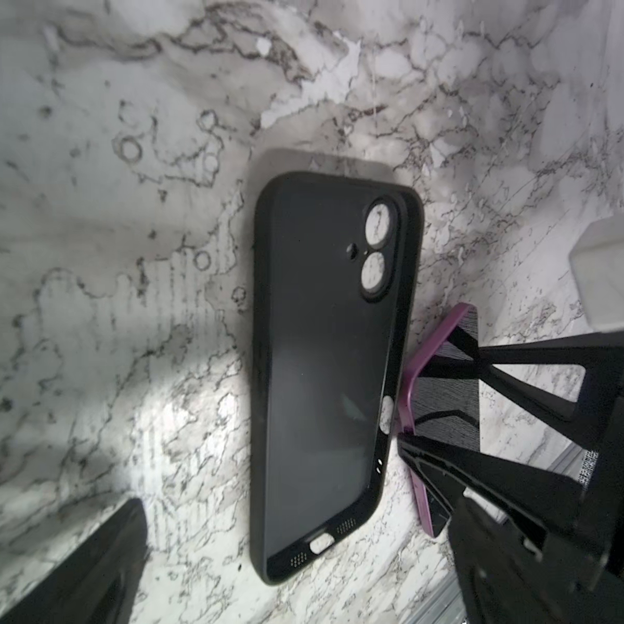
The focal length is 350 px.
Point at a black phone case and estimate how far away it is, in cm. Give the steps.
Pixel: (318, 317)
Edge pixels: (291, 575), (344, 178)
Size in pixels = √((344 − 291)² + (575 − 178)²) = 401 px
Real size ≈ 15.3 cm
Distance = focal length × real size / size in pixels = 350 × 15.3 / 401 = 13.4 cm
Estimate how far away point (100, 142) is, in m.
0.080
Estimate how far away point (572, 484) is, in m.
0.125
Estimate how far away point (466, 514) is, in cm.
8.1
